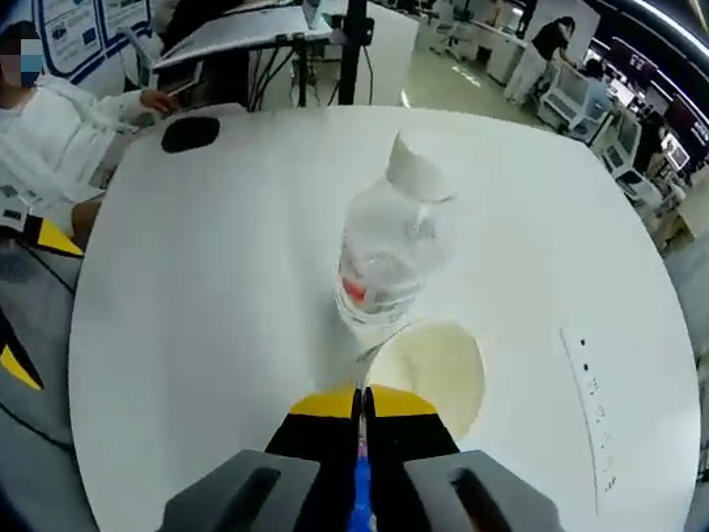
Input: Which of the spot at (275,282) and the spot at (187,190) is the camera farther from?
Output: The spot at (187,190)
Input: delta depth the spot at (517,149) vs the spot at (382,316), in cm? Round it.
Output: 26 centimeters
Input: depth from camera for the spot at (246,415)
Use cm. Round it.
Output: 19 centimeters
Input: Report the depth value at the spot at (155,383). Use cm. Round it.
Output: 18 centimeters
